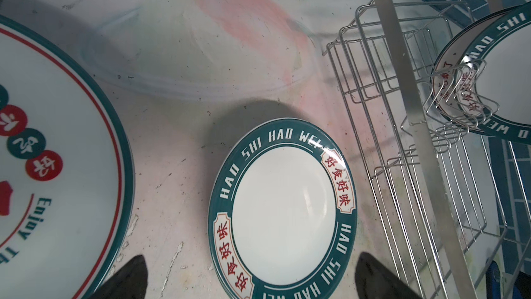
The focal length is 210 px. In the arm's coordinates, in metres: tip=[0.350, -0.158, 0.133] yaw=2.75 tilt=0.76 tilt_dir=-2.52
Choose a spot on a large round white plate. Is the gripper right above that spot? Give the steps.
Large round white plate: pixel (20, 63)
Where the gripper would land: (189, 217)
Error right in the picture ~ -0.116 m
Error up in the picture ~ 0.103 m
Picture right, in the arm's axes = (cos(yaw), sin(yaw)) = (cos(2.75), sin(2.75)) = (-0.924, 0.382)
Picture up, in the arm's axes = (-sin(yaw), cos(yaw)) = (-0.382, -0.924)
Move = error right * picture right + error up * picture up = -0.116 * (-0.924, 0.382) + 0.103 * (-0.382, -0.924) = (0.068, -0.139) m
New position = tip + move = (0.350, -0.158) + (0.068, -0.139) = (0.418, -0.297) m
Length of the move = sqrt(0.068**2 + (-0.139)**2) = 0.155 m
Lined up (within 0.02 m)? 0.155 >= 0.02, so no
